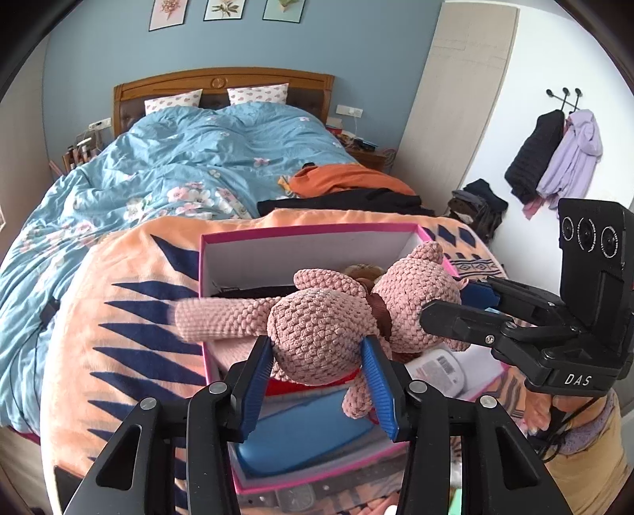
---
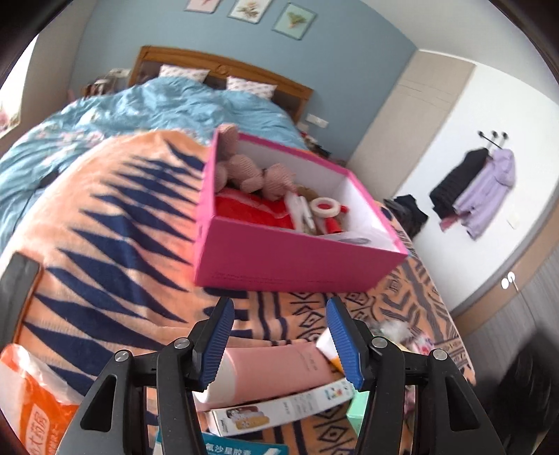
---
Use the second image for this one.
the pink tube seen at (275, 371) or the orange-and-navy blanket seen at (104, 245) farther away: The orange-and-navy blanket
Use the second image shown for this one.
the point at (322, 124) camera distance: 80.8 inches
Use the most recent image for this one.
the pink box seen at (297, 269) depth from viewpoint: 9.8 inches
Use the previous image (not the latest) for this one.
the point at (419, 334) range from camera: 4.9 inches
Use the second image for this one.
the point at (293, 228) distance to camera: 13.5 inches
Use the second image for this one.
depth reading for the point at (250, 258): 8.5 inches
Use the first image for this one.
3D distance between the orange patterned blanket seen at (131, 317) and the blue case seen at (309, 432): 10.7 inches
